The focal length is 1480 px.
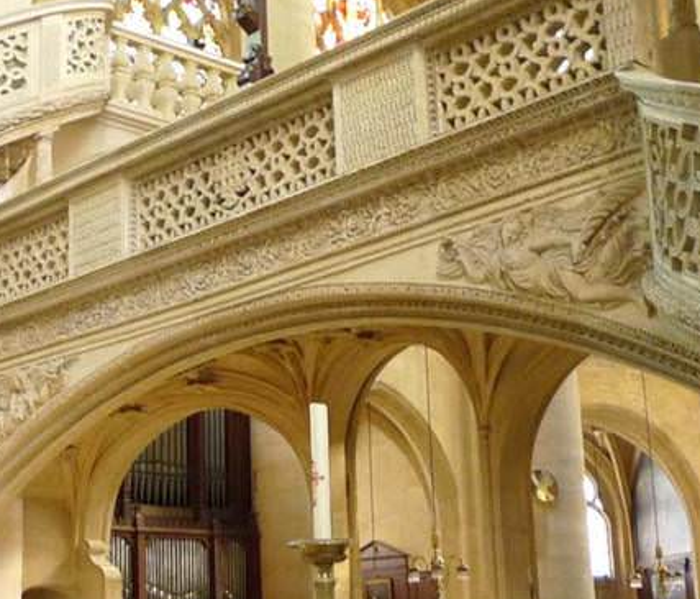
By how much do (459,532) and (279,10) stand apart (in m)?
6.65

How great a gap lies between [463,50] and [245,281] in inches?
76.4

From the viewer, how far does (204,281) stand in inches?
348

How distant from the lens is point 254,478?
56.5 ft

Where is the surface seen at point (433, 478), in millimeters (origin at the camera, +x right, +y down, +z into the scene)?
(994, 2112, 17504)

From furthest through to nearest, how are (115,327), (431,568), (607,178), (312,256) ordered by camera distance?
1. (431,568)
2. (115,327)
3. (312,256)
4. (607,178)

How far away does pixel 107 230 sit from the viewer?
976 centimetres

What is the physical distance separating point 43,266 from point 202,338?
2.07 m

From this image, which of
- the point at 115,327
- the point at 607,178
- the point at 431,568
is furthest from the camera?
the point at 431,568

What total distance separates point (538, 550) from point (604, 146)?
26.5ft

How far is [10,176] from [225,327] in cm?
315

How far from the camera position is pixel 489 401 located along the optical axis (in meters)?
10.7

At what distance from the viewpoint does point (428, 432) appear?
17.4m

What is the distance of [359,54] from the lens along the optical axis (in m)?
7.86

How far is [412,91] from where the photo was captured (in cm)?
758

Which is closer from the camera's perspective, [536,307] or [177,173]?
[536,307]

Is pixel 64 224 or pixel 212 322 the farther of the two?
pixel 64 224

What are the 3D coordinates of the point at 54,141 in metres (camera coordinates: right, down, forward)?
(-2.21, -1.19, 11.42)

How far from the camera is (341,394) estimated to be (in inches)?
467

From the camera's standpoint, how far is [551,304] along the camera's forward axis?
6620 mm

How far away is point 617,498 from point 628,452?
838 millimetres

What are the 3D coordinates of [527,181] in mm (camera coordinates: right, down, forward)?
(829, -553, 6881)

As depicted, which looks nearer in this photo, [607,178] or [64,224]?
[607,178]
